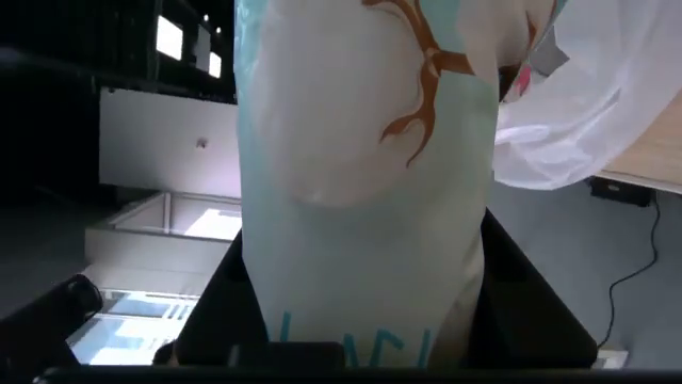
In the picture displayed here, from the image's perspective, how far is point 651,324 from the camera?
1.062 metres

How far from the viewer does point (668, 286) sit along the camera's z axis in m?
1.025

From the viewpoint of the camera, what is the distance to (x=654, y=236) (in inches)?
42.26
